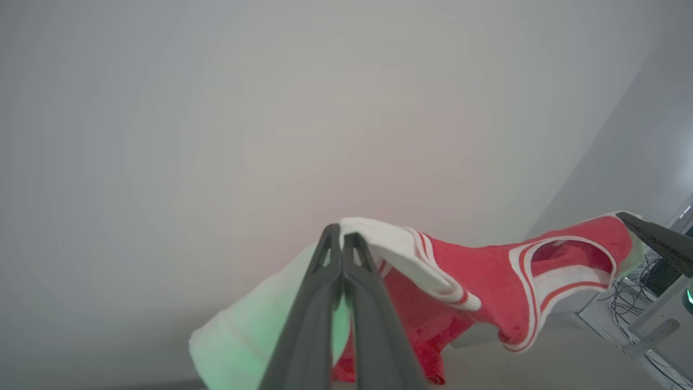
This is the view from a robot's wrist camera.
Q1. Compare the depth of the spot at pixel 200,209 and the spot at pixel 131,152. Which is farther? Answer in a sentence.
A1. That's the spot at pixel 200,209.

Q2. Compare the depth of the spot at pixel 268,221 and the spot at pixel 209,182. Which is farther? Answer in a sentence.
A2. That's the spot at pixel 268,221.

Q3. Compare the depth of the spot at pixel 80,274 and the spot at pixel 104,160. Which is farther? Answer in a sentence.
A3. That's the spot at pixel 80,274.

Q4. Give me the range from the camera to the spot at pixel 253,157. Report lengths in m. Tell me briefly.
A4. 0.275 metres, roughly.

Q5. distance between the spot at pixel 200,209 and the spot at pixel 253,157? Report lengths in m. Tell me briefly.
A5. approx 0.078 metres

